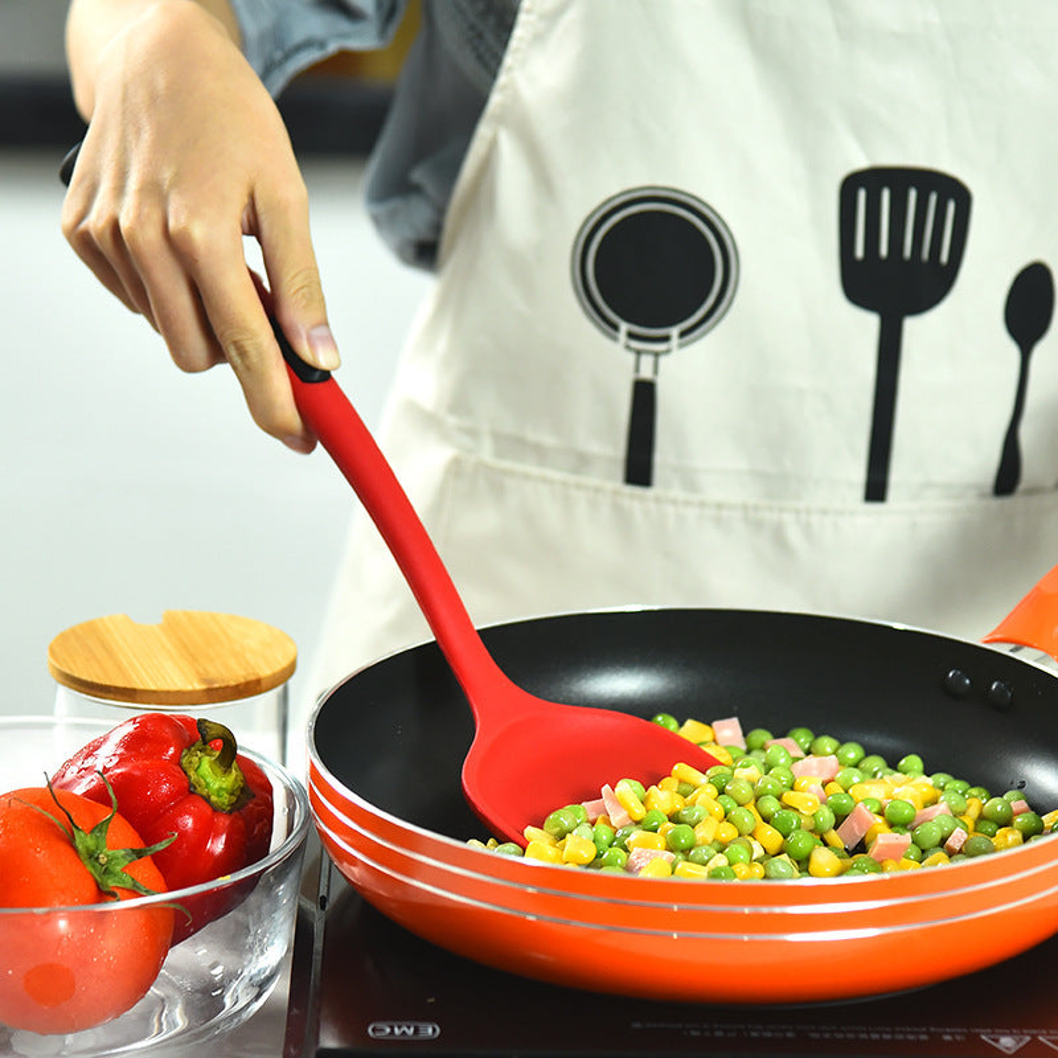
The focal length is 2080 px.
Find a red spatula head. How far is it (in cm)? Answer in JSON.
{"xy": [561, 758], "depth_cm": 79.9}
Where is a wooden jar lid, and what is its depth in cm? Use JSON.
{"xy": [172, 657], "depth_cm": 83.6}
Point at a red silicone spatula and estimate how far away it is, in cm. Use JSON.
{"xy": [503, 714], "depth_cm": 79.2}
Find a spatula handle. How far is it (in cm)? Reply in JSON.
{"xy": [390, 519], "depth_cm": 80.5}
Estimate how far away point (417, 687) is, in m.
0.81
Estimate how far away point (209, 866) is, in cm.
66.8
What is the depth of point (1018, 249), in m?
0.97
